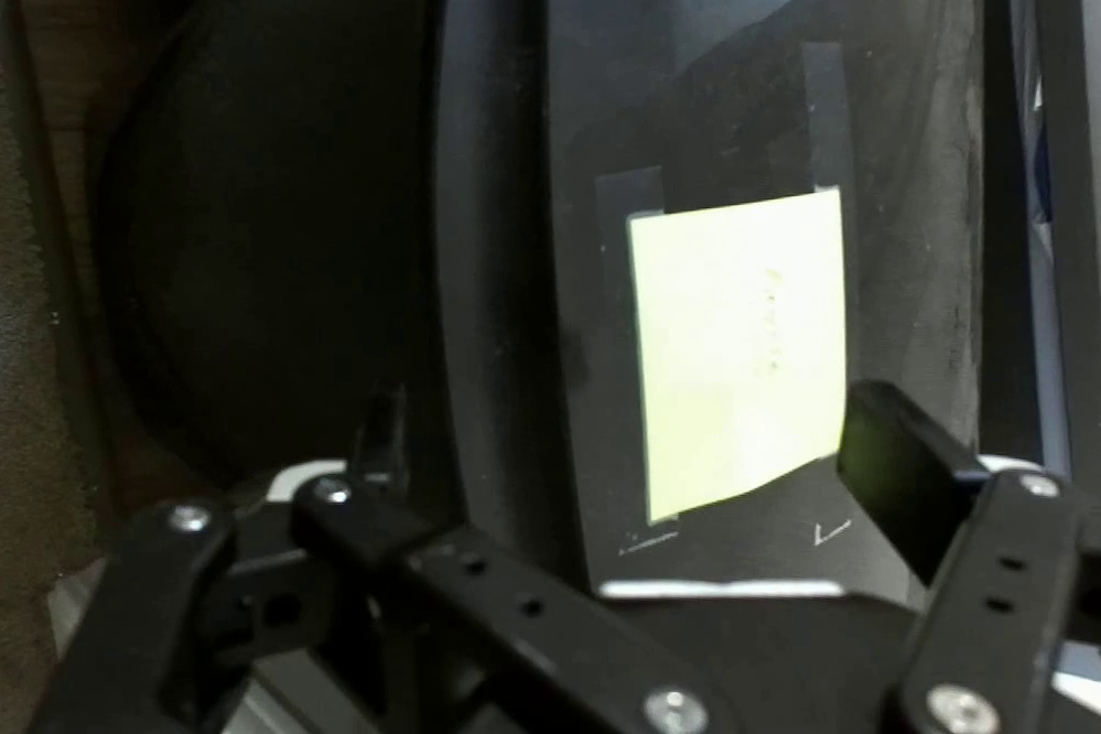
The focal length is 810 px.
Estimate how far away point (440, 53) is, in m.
0.17
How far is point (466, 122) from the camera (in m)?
0.17
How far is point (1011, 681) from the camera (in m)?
0.07
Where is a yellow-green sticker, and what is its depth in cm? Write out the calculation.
Pixel: (736, 267)
Endpoints: (733, 206), (753, 488)
Size in pixels = sqrt((753 - 733)^2 + (488 - 206)^2) = 283 px
Real size: about 7.4 cm
Depth = focal length * real size / size in pixels = 810 * 7.4 / 283 = 21.2 cm
